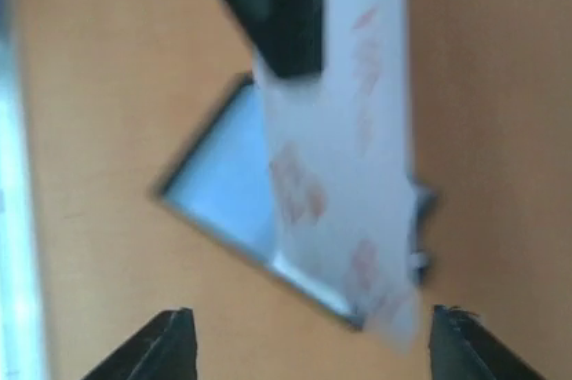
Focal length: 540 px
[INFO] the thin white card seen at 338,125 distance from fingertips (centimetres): 5.0
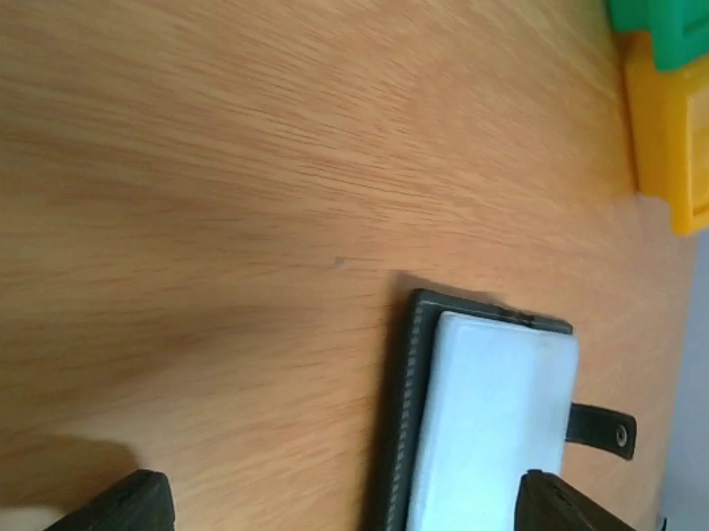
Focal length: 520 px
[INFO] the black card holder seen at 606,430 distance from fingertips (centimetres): 20.5
